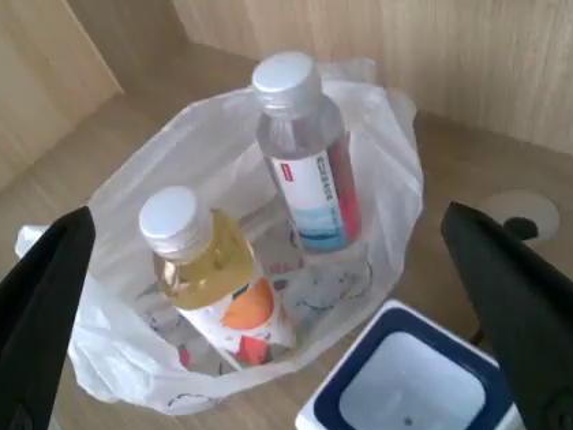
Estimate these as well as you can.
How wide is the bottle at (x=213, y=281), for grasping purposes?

2.3 inches.

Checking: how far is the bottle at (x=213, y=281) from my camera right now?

11.0 inches.

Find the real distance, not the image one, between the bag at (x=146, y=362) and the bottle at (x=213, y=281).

3.4 inches.

